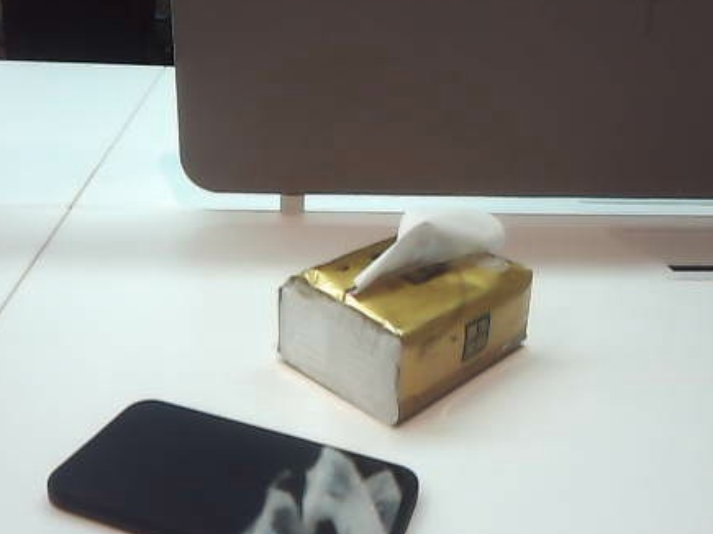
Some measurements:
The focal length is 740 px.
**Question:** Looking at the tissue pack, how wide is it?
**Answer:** Approximately 91 millimeters

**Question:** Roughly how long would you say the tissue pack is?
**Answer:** Approximately 154 millimeters

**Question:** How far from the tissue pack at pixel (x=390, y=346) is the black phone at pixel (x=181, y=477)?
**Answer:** Approximately 122 millimeters

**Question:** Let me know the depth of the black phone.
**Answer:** Approximately 351 millimeters

